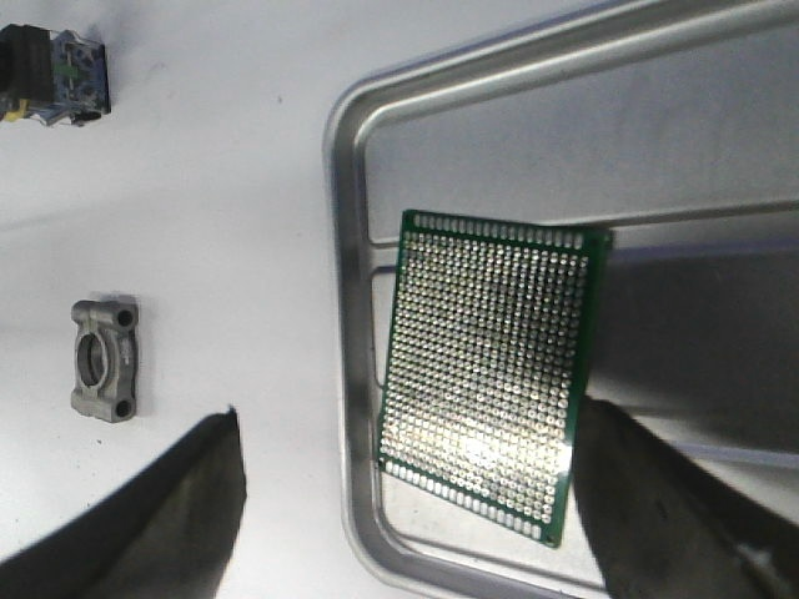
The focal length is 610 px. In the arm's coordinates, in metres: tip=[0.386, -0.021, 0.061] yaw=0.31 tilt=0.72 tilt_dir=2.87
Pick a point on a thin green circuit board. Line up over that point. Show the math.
Thin green circuit board: at (492, 318)
Spot straight below the gripper: (534, 408)
Error right in the image ≈ -0.011 m
Error up in the image ≈ 0.022 m
Image right, in the arm's axes = (cos(yaw), sin(yaw)) = (cos(0.31), sin(0.31)) = (0.952, 0.305)
Image up, in the arm's axes = (-sin(yaw), cos(yaw)) = (-0.305, 0.952)
Move = error right * image right + error up * image up = -0.011 * (0.952, 0.305) + 0.022 * (-0.305, 0.952) = (-0.017, 0.018) m
Goal = tip + move = (0.386, -0.021) + (-0.017, 0.018) = (0.369, -0.003) m
Length of the move = sqrt((-0.017)^2 + 0.018^2) = 0.025 m
Lined up before the move (within 0.02 m)? 0.025 >= 0.02, so no
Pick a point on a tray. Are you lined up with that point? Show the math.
Tray: at (642, 119)
Spot straight below the gripper: (534, 408)
Error right in the image ≈ 0.029 m
Error up in the image ≈ 0.068 m
Image right, in the arm's axes = (cos(yaw), sin(yaw)) = (cos(0.31), sin(0.31)) = (0.952, 0.305)
Image up, in the arm's axes = (-sin(yaw), cos(yaw)) = (-0.305, 0.952)
Move = error right * image right + error up * image up = 0.029 * (0.952, 0.305) + 0.068 * (-0.305, 0.952) = (0.007, 0.074) m
Goal = tip + move = (0.386, -0.021) + (0.007, 0.074) = (0.393, 0.053) m
Length of the move = sqrt(0.007^2 + 0.074^2) = 0.074 m
Lined up (within 0.02 m)? 0.074 >= 0.02, so no
